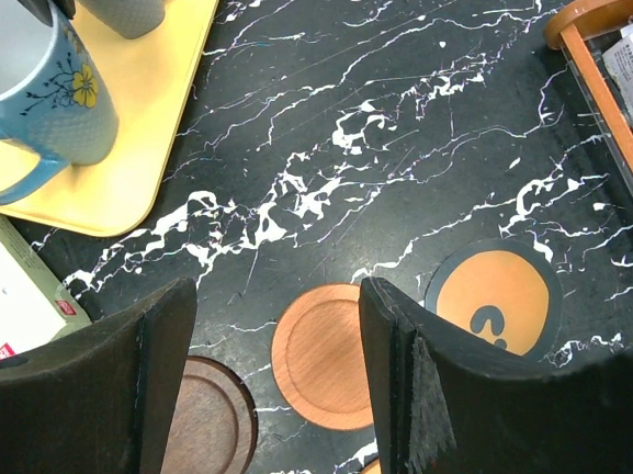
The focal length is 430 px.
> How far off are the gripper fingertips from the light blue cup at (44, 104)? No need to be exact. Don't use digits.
one hundred seventy-four millimetres
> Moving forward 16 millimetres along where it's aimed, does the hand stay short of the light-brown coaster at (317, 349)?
yes
